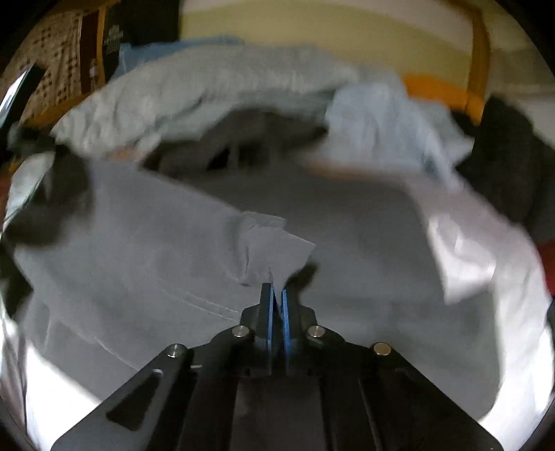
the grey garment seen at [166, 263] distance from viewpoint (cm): 14.8
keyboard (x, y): Can't see any keyboard.
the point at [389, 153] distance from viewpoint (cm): 40.2
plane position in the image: No plane in this image.
